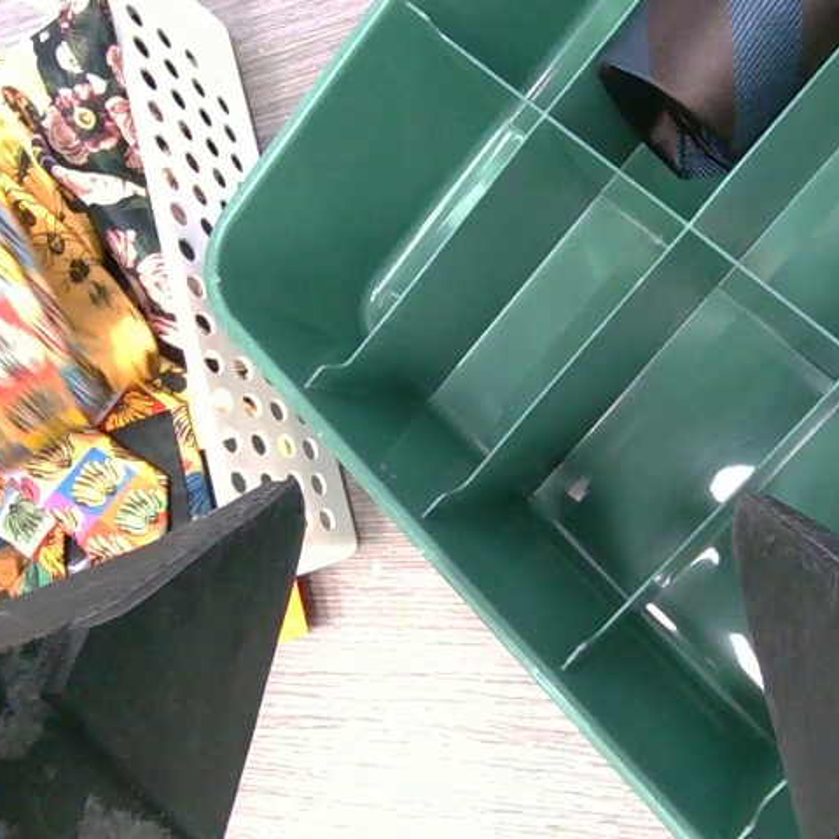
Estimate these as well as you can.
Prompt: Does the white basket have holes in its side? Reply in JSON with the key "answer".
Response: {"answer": "yes"}

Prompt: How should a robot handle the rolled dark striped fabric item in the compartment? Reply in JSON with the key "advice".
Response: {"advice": "Grip it gently from the sides and lift it straight up so it stays rolled and clears the dividers."}

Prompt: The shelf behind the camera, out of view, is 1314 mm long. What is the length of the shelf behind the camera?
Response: 1314 mm

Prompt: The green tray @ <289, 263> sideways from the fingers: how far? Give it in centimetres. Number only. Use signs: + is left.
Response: +8.6

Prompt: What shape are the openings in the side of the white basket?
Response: The openings are round.

